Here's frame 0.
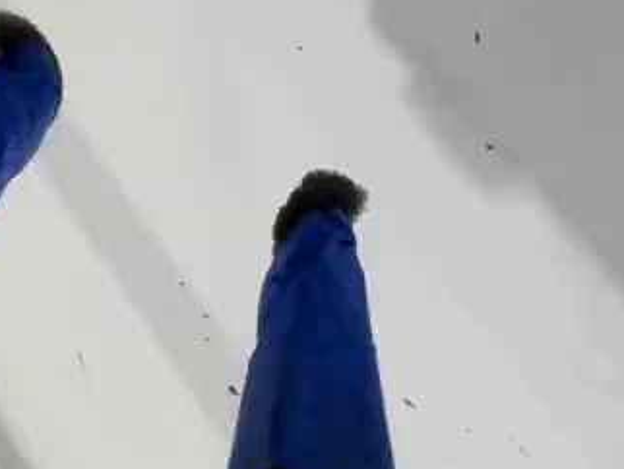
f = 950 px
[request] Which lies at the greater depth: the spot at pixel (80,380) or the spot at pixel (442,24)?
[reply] spot at pixel (80,380)
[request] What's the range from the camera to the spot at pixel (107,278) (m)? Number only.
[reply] 0.348
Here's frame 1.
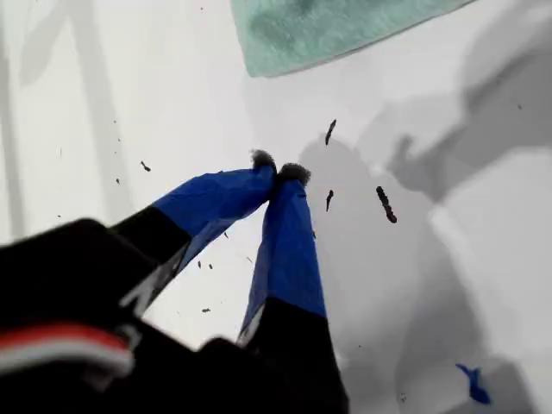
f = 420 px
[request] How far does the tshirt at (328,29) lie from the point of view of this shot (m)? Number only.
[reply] 0.169
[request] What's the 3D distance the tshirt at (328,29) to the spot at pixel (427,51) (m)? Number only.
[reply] 0.040
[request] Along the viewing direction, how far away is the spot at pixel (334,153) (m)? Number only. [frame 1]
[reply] 0.178
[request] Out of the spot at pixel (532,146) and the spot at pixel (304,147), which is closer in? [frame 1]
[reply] spot at pixel (532,146)
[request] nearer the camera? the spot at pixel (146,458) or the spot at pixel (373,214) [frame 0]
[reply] spot at pixel (373,214)
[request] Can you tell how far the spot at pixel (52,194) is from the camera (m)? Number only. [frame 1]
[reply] 0.344
